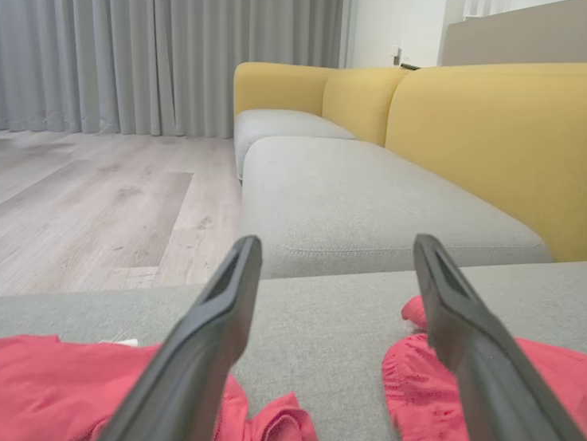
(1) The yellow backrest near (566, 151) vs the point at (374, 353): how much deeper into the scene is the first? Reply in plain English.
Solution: 0.43 m behind.
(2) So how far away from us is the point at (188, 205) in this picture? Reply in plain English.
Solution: Close to 1.82 m.
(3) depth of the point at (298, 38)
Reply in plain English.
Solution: It's about 3.45 m away.
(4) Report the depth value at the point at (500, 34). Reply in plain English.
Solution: The camera is 1.39 m from the point at (500, 34).
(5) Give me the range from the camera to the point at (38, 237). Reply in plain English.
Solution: Depth: 1.42 m.
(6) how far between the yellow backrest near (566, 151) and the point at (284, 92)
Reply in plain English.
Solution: Around 2.25 m, point to point.
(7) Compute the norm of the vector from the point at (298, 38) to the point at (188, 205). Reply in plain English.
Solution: Straight line: 2.31 m.
